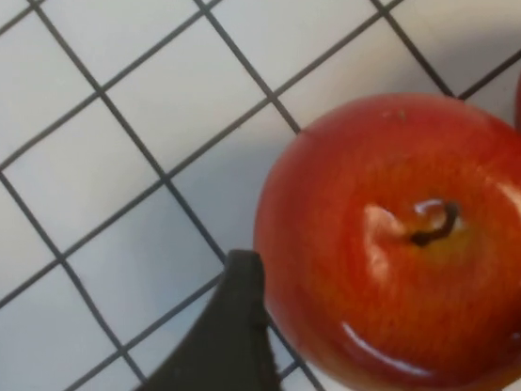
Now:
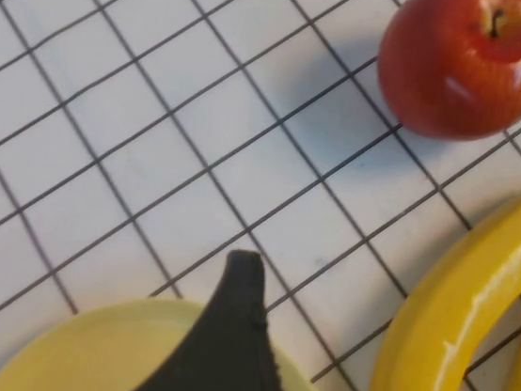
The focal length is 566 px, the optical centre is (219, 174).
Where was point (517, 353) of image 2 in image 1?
out of view
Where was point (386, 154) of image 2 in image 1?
hidden
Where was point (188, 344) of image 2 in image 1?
on the gripper
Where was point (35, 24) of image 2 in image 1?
out of view
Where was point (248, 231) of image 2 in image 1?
[300, 364]
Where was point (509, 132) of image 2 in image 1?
out of view
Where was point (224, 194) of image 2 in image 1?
hidden
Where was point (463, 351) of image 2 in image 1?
out of view
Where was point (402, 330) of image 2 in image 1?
out of view
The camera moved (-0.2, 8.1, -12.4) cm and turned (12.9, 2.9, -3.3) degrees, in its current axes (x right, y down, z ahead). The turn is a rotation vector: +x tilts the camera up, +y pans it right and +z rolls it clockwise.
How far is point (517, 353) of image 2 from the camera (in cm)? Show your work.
Same point in image 1: out of view, so can't triangulate
Estimated depth ≈ 28.3 cm
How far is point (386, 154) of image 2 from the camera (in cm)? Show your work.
Same point in image 1: hidden, so can't triangulate
Estimated depth ≈ 31.3 cm
